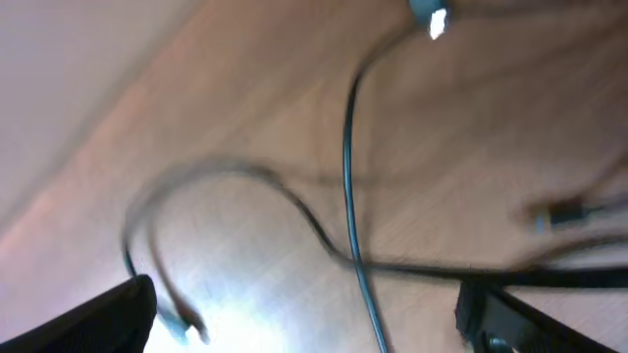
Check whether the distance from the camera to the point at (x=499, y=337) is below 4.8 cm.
no
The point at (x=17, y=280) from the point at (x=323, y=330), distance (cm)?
31.1 cm
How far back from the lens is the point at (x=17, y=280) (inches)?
12.3 in
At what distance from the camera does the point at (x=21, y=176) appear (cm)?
29.5 cm
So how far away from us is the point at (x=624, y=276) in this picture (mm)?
187 mm
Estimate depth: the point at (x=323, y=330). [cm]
23.0 cm
